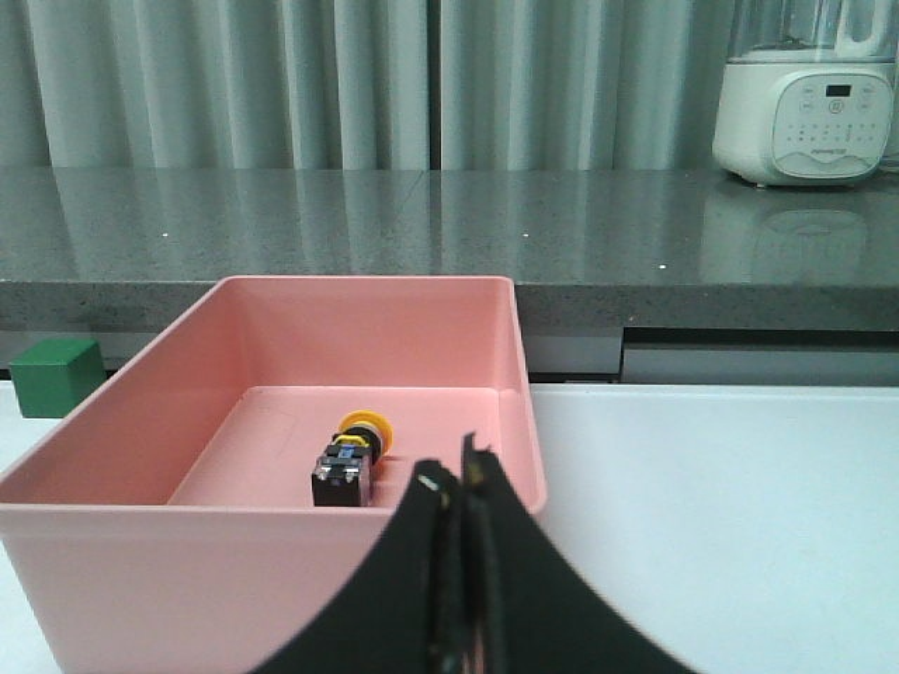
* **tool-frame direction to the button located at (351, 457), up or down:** down
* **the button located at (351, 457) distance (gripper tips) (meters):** 0.320
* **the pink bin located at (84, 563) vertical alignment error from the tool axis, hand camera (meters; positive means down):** 0.128
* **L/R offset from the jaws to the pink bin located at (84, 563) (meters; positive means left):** 0.156
